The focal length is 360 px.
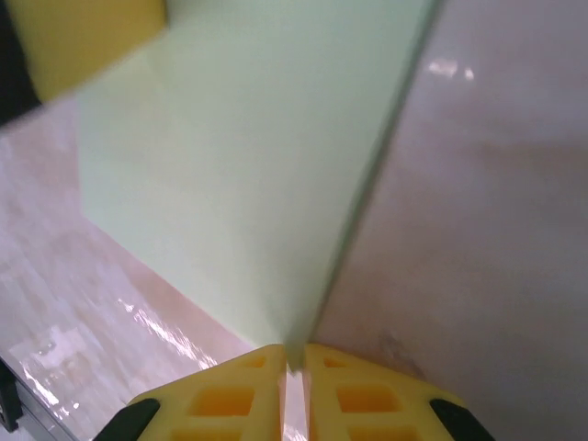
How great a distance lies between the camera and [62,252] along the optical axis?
149 mm

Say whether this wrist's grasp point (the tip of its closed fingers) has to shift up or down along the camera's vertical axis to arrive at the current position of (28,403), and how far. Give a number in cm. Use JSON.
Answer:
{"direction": "down", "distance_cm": 9.5}

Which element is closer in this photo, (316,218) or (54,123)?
(316,218)

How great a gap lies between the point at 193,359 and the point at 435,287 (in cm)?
8.6

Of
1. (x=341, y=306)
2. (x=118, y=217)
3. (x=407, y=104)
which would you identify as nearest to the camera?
(x=407, y=104)

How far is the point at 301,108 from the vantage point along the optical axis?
2.78 inches

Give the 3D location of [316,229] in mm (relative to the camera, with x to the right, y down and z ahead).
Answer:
(5, 1, 78)

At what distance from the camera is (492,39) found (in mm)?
51

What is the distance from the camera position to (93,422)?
19.4cm

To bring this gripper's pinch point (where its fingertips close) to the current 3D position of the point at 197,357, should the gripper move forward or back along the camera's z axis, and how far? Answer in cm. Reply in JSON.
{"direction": "forward", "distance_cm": 2.5}

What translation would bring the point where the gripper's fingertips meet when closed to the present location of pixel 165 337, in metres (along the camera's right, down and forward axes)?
(-0.045, 0.004, 0.031)

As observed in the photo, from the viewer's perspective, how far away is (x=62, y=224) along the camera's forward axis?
0.140m

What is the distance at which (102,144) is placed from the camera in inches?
4.32

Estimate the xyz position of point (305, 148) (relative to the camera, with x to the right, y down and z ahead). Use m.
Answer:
(0.002, -0.015, 0.073)

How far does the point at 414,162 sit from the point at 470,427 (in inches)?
1.70

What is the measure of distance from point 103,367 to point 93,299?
3.8 cm

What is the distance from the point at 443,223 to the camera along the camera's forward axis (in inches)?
2.49

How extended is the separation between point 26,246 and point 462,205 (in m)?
0.188

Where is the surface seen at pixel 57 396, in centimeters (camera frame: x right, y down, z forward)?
(-14.3, 10.4, 21.6)

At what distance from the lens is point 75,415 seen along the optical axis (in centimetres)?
20.8

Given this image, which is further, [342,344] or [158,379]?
[158,379]

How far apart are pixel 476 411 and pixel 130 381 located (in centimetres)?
13.6

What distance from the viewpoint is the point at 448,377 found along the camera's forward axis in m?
0.072

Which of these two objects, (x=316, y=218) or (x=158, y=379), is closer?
(x=316, y=218)

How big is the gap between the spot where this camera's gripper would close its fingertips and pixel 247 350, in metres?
0.017

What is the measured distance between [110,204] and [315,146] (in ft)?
0.260

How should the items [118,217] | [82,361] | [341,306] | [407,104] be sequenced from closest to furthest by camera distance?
1. [407,104]
2. [341,306]
3. [118,217]
4. [82,361]
